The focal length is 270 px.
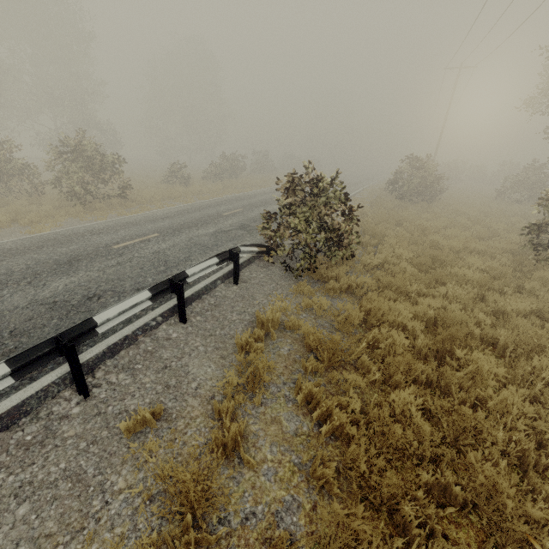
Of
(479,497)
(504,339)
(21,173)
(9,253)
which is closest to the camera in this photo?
(479,497)

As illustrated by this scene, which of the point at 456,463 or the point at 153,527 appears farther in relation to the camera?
the point at 456,463

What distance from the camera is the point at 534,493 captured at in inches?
116

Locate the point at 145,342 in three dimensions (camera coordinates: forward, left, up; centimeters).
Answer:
(470, 221, -117)

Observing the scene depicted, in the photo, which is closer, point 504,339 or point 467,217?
point 504,339

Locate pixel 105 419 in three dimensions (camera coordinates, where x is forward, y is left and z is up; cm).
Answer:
(340, 210, -179)

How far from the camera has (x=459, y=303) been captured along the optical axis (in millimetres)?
6332

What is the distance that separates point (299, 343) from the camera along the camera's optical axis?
4934mm

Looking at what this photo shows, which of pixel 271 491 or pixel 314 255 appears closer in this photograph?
pixel 271 491

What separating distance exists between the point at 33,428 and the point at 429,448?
4.60 m

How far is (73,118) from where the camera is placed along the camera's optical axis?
28312 mm

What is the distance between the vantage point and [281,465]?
3.01 metres

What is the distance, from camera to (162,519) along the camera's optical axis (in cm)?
251

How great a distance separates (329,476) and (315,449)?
1.22 feet

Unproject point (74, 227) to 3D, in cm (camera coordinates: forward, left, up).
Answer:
(1040, 759, 177)

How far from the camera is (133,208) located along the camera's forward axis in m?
15.0

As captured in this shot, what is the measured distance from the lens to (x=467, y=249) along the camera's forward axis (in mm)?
9805

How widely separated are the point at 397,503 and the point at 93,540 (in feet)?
9.45

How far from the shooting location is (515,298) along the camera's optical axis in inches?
260

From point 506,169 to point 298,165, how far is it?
98.7ft

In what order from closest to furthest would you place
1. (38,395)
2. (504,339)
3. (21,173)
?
(38,395) → (504,339) → (21,173)

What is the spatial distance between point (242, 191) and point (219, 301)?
18.4 m
